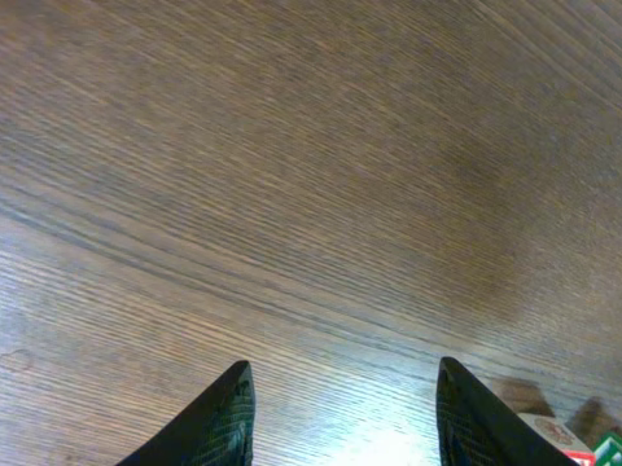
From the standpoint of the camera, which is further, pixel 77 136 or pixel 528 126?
pixel 528 126

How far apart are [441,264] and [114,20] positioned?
0.174 meters

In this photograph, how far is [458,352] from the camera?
0.217m

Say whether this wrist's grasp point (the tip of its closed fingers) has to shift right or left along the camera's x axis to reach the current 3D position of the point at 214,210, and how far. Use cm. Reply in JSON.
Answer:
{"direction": "left", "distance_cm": 4.9}

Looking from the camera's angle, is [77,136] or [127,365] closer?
[77,136]

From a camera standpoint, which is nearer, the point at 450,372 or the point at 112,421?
the point at 450,372

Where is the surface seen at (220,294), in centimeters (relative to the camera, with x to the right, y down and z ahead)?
(-4.0, 2.8, 19.4)

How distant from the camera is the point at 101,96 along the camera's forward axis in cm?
17.1

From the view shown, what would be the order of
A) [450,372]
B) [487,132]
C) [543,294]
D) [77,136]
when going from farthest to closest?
[543,294]
[487,132]
[77,136]
[450,372]

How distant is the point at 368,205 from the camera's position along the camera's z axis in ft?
0.635

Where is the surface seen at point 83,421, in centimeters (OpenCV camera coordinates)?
(-10.3, 8.6, 19.9)

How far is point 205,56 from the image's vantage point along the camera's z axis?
0.566 ft

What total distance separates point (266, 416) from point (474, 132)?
0.562 feet

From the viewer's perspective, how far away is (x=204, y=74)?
0.570 ft

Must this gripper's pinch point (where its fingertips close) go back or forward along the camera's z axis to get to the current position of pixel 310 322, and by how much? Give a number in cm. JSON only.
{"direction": "forward", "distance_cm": 10.8}

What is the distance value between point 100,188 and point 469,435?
0.165 m

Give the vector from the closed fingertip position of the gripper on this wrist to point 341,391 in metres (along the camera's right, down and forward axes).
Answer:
(0.008, 0.047, 0.118)

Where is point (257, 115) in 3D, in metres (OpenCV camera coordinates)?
(-0.022, -0.049, 0.180)

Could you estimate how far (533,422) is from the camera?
0.224 m

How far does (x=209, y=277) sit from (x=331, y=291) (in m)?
0.056

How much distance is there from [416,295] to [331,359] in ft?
0.174

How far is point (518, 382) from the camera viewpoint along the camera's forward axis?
8.91 inches

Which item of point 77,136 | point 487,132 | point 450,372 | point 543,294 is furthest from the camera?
point 543,294

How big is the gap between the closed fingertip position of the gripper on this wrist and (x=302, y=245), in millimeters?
104

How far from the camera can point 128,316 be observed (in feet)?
0.628

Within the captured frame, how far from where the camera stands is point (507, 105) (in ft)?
0.629

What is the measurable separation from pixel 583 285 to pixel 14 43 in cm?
28.3
